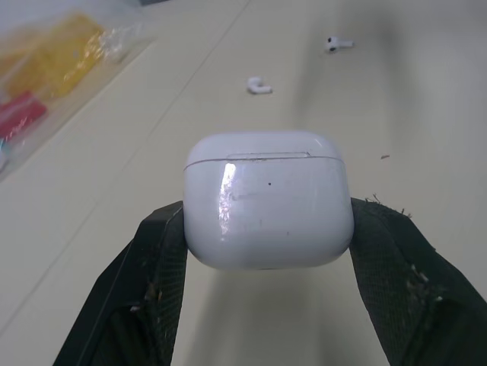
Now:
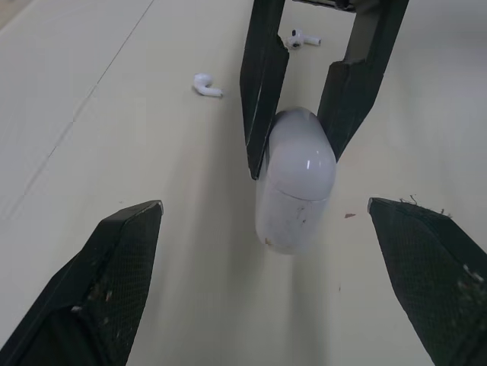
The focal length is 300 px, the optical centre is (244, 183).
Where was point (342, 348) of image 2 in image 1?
hidden
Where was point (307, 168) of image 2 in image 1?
moved
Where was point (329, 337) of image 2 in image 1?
hidden
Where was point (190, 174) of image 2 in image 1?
hidden
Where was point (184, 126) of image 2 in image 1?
[241, 115]
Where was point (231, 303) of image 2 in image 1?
hidden
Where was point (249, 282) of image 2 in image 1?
hidden
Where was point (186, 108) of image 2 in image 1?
[242, 104]
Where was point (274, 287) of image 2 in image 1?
hidden
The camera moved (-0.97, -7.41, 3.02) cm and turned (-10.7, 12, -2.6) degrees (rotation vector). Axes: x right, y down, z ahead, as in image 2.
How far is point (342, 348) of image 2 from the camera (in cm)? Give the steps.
In image 1: hidden, so can't triangulate
Depth ≈ 14.7 cm
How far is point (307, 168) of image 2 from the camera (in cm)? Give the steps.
In image 1: it moved, so can't triangulate
Depth ≈ 8.6 cm
